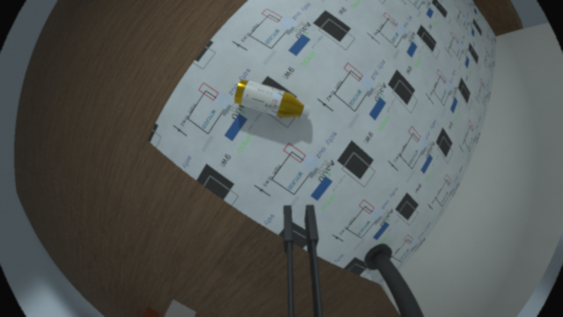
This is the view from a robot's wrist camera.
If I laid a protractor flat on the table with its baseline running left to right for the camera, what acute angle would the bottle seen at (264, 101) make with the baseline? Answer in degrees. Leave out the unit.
18
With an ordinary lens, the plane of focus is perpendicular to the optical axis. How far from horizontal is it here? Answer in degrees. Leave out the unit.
9
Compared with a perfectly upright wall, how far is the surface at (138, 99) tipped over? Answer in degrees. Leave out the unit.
90
